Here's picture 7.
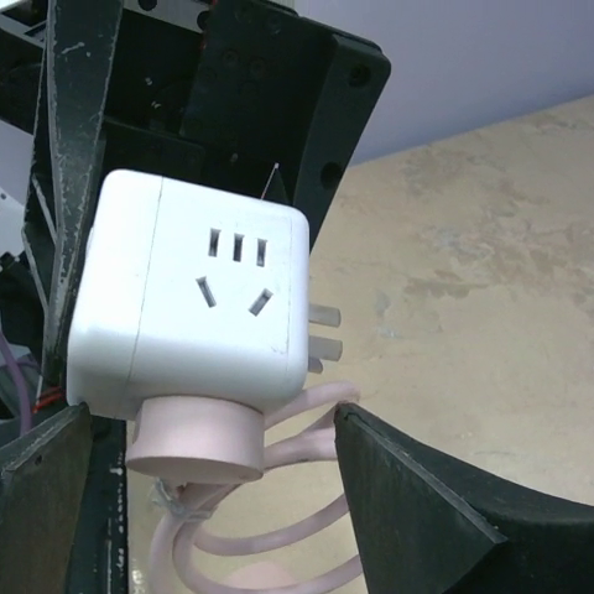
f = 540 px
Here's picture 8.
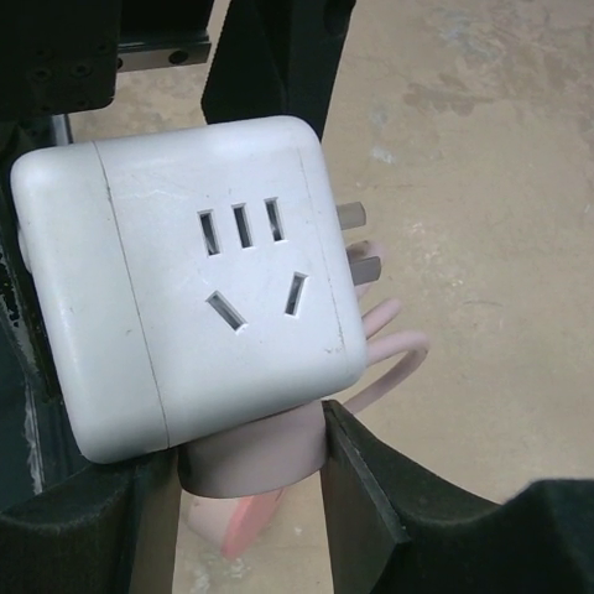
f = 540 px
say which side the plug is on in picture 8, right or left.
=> left
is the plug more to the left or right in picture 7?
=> left
